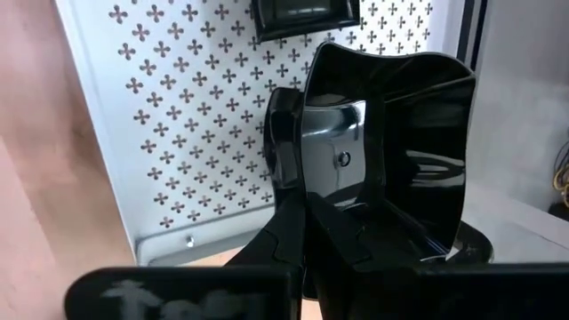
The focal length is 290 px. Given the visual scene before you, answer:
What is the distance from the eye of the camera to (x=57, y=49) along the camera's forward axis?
127mm

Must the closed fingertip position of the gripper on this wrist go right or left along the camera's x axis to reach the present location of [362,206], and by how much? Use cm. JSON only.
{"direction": "right", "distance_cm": 3.1}

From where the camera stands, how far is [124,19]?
13.2cm

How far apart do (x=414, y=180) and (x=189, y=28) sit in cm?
13.5

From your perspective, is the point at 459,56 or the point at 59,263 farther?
the point at 459,56

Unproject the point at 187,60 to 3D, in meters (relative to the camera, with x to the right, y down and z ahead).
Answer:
(-0.049, -0.051, 0.148)

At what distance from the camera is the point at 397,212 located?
0.146 m

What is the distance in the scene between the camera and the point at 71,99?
0.135 meters

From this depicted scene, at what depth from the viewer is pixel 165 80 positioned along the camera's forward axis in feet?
0.481

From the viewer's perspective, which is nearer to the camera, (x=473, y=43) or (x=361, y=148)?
(x=361, y=148)

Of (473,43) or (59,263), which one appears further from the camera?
(473,43)

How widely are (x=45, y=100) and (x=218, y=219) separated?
10.8 cm

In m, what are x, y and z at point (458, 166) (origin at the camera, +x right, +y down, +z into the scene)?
(0.081, 0.003, 0.132)

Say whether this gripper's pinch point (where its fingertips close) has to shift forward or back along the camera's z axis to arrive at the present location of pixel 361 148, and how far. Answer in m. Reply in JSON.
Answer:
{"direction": "forward", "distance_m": 0.042}

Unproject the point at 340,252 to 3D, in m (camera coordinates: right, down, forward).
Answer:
(0.013, 0.021, 0.065)

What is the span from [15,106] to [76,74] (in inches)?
1.14

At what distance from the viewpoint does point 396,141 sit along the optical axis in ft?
0.487

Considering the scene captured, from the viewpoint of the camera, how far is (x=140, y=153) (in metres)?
0.152

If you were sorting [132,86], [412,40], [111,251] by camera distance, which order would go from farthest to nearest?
[412,40] → [111,251] → [132,86]

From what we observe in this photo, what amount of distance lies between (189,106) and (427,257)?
0.450 feet

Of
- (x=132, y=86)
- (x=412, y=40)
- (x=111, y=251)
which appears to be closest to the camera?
(x=132, y=86)

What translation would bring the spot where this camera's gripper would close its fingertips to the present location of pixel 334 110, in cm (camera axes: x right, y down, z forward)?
(1.5, -4.2, 3.1)

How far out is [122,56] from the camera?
13.6 centimetres

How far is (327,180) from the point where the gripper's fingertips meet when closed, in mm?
36

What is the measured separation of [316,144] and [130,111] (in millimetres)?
94

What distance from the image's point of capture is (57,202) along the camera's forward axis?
0.146 m

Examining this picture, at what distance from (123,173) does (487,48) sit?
27.8 centimetres
